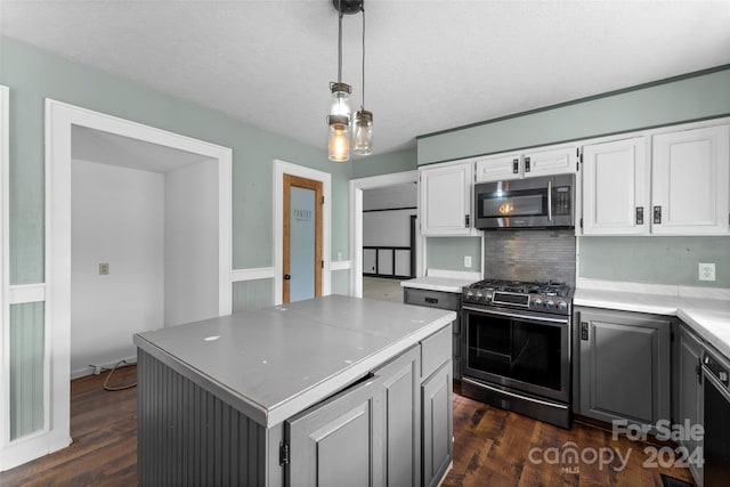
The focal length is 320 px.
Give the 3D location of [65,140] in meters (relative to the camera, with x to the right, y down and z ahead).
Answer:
(-1.95, -0.67, 2.10)

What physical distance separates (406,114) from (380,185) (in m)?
1.41

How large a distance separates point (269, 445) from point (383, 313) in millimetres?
994

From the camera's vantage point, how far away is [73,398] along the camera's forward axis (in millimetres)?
2707

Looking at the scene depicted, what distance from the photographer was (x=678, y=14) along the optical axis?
5.44 ft

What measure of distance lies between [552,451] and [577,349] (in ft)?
2.29

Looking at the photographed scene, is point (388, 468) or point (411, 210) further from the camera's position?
point (411, 210)

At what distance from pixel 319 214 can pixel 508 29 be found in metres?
2.77

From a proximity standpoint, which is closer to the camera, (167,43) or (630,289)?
(167,43)

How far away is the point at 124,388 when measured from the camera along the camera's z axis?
2.89 meters

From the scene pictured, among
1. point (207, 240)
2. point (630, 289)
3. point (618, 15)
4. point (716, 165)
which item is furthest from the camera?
point (207, 240)

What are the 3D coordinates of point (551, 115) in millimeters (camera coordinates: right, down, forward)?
(1600, -1096, 2773)

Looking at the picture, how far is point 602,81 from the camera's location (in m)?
2.35

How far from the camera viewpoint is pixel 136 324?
3.62 m

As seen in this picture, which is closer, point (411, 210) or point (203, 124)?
point (203, 124)

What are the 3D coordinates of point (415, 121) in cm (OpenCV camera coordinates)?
(49, -118, 312)

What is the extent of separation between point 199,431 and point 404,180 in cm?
353

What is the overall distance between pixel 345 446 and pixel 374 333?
0.45 metres

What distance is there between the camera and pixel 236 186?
3.15 m

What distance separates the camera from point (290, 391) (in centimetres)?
88

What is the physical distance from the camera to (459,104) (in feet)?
9.03

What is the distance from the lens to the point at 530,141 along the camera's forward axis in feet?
9.41

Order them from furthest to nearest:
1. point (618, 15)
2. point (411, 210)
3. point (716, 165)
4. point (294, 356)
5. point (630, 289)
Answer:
1. point (411, 210)
2. point (630, 289)
3. point (716, 165)
4. point (618, 15)
5. point (294, 356)
